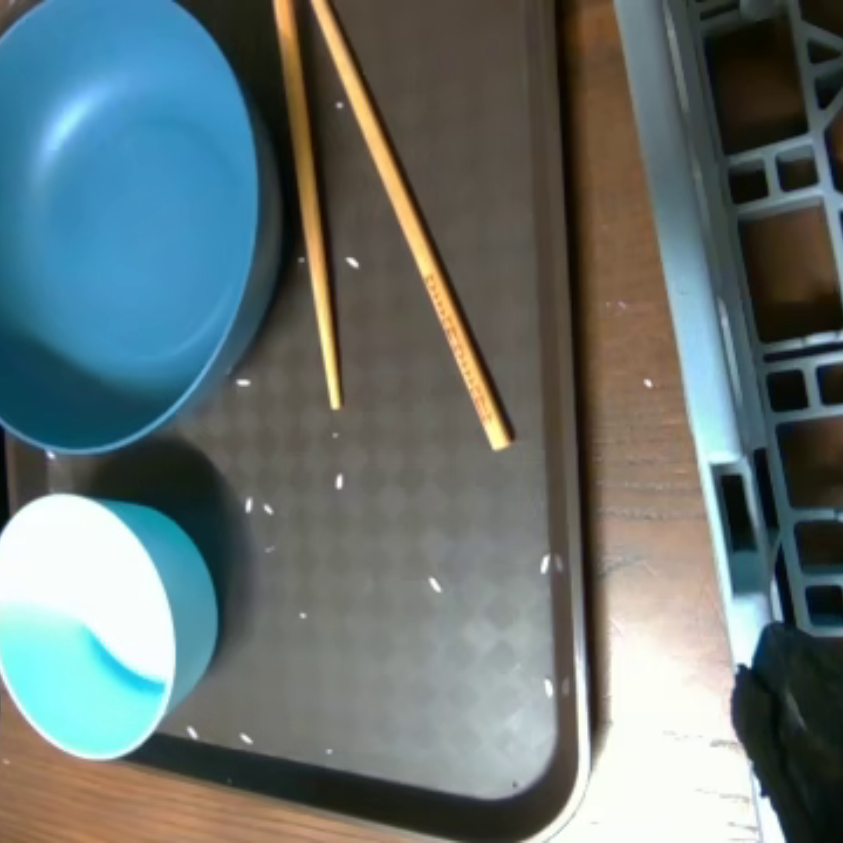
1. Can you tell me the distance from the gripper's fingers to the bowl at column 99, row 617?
33.4 centimeters
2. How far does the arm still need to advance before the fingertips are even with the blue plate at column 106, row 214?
31.2 centimeters
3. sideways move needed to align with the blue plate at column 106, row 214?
left 12.6 centimeters
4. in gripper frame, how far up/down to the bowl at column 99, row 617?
down 18.6 centimeters
